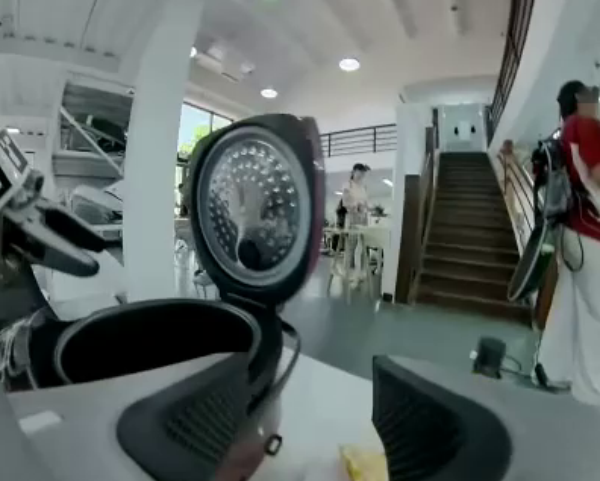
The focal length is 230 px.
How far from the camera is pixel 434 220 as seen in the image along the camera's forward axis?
9.964ft

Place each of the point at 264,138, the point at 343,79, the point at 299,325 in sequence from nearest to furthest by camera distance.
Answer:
the point at 264,138 → the point at 299,325 → the point at 343,79

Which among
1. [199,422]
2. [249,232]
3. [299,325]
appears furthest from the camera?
[299,325]

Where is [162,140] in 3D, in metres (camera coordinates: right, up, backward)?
(-0.771, 0.561, -1.124)

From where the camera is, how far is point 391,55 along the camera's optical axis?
4.686m

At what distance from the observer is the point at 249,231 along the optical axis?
0.340 metres

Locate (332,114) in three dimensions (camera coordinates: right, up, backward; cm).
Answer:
(90.0, 353.9, -593.0)

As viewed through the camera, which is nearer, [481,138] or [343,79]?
[481,138]

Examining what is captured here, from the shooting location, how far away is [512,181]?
2594 mm

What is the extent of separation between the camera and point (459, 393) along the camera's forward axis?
57 mm

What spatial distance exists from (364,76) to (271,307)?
684.9 centimetres

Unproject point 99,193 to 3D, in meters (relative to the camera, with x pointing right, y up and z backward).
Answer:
(-1.201, 0.282, -1.108)

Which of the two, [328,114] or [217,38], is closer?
[217,38]

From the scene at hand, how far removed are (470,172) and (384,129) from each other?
251.1 centimetres

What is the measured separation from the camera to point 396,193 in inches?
84.97

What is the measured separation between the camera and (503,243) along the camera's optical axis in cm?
227.7

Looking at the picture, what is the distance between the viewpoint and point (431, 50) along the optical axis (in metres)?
4.163

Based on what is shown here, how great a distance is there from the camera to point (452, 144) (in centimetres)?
463.6

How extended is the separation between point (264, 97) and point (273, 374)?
7.931 meters

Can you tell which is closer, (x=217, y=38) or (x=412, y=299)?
(x=412, y=299)

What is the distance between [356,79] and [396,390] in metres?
7.007

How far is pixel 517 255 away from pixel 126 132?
3.848 metres

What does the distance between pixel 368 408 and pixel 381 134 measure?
6259mm
